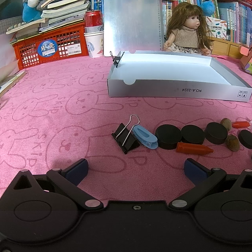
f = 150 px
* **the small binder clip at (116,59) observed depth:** 33 centimetres
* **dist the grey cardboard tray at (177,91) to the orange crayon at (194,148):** 12 centimetres
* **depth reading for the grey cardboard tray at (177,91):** 25 centimetres
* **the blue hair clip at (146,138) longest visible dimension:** 4 centimetres
